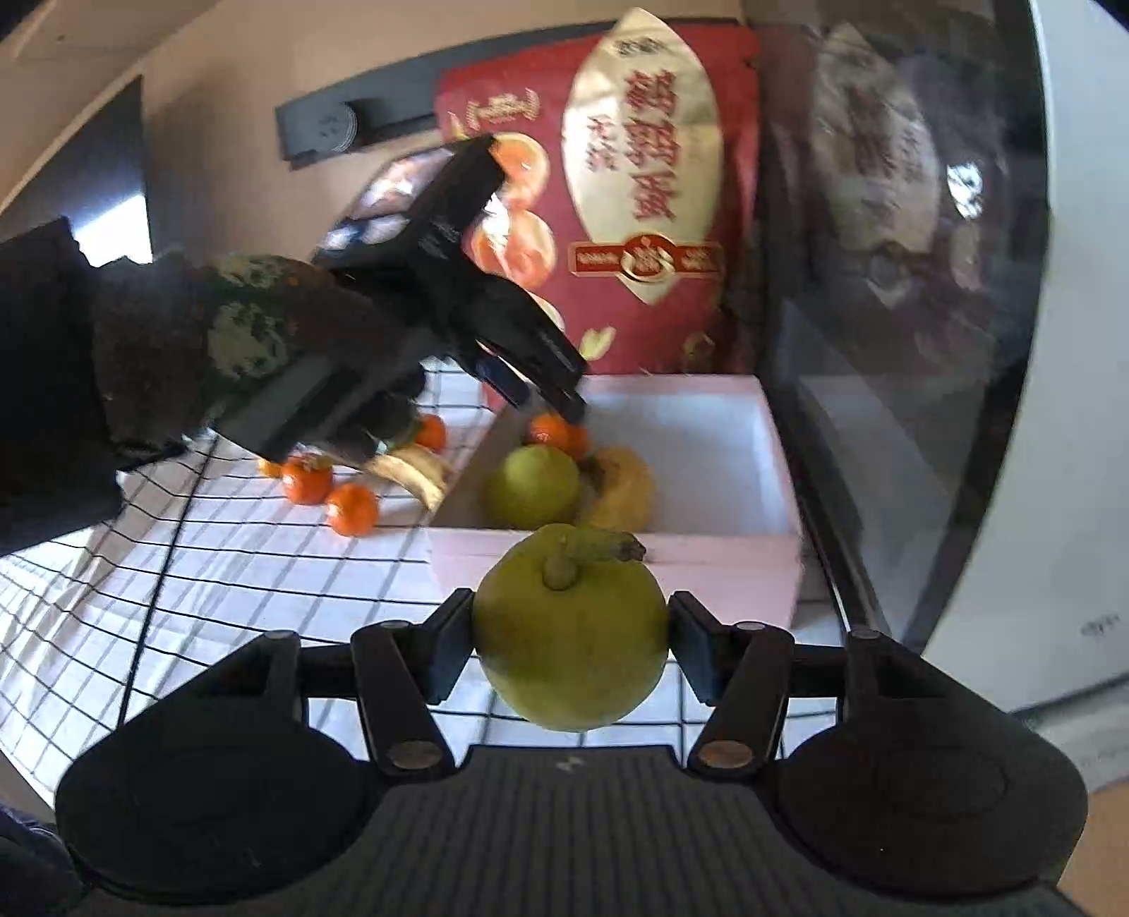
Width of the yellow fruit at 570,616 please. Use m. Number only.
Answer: 0.045
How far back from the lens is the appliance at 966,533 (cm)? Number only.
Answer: 13.1
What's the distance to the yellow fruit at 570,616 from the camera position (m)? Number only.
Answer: 0.110
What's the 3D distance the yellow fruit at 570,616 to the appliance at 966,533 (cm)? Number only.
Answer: 12.6
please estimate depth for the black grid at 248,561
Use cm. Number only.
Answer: 36.7
